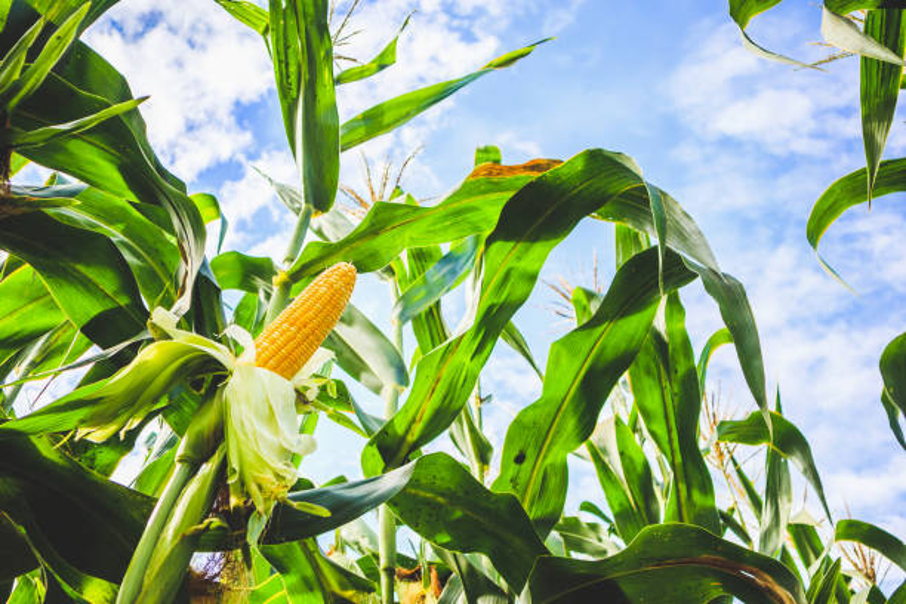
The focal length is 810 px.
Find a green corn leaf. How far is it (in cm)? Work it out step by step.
Position in the image: (499, 296)
Edge pixels: (372, 474), (600, 151)
Size in pixels = √((600 - 372)² + (474 - 151)²) = 395 px
Actual size ≈ 40.0 cm
Distance from the camera = focal length × actual size / size in pixels = 810 × 40.0 / 395 = 82.0 cm
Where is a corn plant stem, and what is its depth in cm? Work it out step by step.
Position in the image: (287, 262)
Edge pixels: (268, 323), (308, 205)
Size in pixels = √((308 - 268)² + (323 - 205)²) = 125 px
Actual size ≈ 12.5 cm
Distance from the camera = focal length × actual size / size in pixels = 810 × 12.5 / 125 = 81.0 cm
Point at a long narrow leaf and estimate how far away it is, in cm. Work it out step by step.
Position in the image: (581, 387)
Edge pixels: (518, 496), (655, 250)
Size in pixels = √((655 - 518)² + (496 - 250)²) = 282 px
Actual size ≈ 29.4 cm
Distance from the camera = focal length × actual size / size in pixels = 810 × 29.4 / 282 = 84.4 cm
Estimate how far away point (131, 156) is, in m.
0.774
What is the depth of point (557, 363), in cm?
84.0
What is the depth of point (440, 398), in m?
0.791
